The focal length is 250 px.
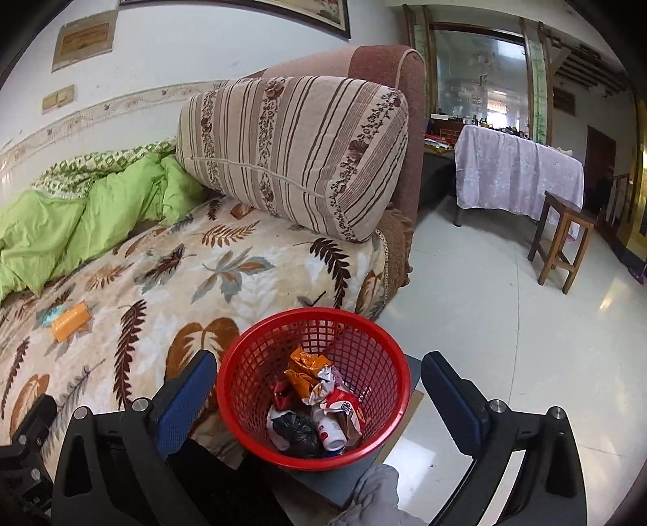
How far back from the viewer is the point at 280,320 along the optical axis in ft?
1.061

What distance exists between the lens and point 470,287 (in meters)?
1.039

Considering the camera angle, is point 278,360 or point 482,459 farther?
point 278,360

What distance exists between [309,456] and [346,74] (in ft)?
2.872

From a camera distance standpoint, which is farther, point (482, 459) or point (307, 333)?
point (307, 333)

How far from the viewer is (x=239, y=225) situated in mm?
627

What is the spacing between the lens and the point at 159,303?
0.359 m

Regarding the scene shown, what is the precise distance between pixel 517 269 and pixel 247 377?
1.545 m

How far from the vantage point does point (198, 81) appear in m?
0.856

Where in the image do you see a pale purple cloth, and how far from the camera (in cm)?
[518,170], 112.4 cm

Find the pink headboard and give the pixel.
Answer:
(388, 81)

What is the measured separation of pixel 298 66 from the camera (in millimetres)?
625

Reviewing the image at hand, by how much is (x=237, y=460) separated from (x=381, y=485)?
0.241m

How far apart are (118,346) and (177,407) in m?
0.330

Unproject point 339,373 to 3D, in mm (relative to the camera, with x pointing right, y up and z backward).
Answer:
(28, -134, -338)

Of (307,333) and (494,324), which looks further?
(494,324)

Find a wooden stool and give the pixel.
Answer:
(566, 243)

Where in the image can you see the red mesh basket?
(239, 389)

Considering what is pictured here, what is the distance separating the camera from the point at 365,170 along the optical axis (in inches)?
15.12

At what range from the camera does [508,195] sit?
4.163ft

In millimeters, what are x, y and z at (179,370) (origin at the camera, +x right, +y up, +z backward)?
(-176, -115, -262)
